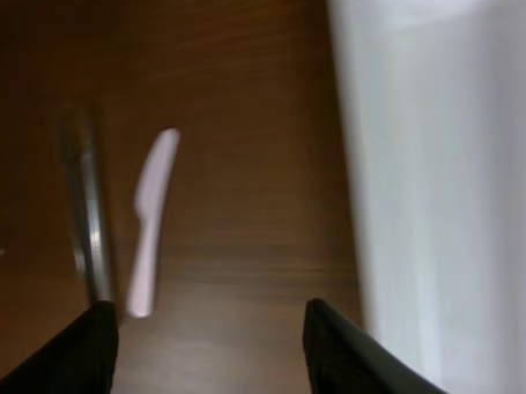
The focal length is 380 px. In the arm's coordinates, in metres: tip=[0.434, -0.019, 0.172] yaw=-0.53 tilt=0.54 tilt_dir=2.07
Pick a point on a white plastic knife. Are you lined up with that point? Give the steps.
White plastic knife: at (160, 161)
Where the gripper would land: (335, 194)
Gap right in the image: about -0.141 m
Gap up in the image: about 0.013 m
Image right, in the arm's axes = (cos(yaw), sin(yaw)) = (cos(-0.53), sin(-0.53)) = (0.863, -0.506)
Image up, in the arm's axes = (-sin(yaw), cos(yaw)) = (0.506, 0.863)
Move = gap right * image right + gap up * image up = -0.141 * (0.863, -0.506) + 0.013 * (0.506, 0.863) = (-0.115, 0.083) m
Goal = tip + move = (0.434, -0.019) + (-0.115, 0.083) = (0.319, 0.064) m
Length of the move = sqrt((-0.115)^2 + 0.083^2) = 0.142 m
Lined up (within 0.02 m)? 0.142 >= 0.02, so no
